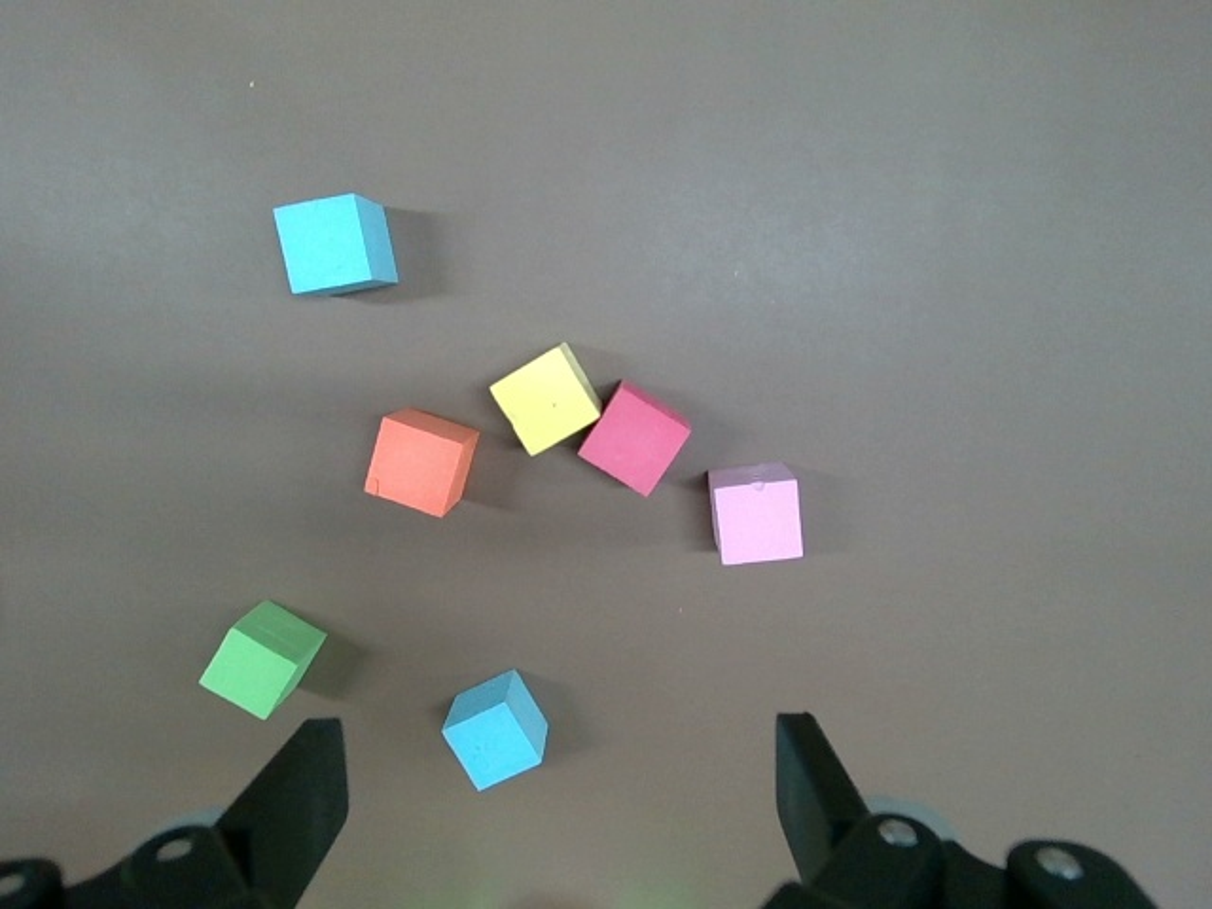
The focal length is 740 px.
If the image were flipped left-to-right, on which side of the purple block seen at (754, 500) would the green block seen at (267, 652) be, right or left?
Answer: right
For someone opposite the camera, to bring the yellow block seen at (550, 402) closer to the green block seen at (267, 652), should I say move it to your right or left?
Answer: right
Of the purple block seen at (754, 500) and the orange block seen at (423, 449), how many sit further left in the photo than the orange block seen at (423, 449): none or one?
Answer: none
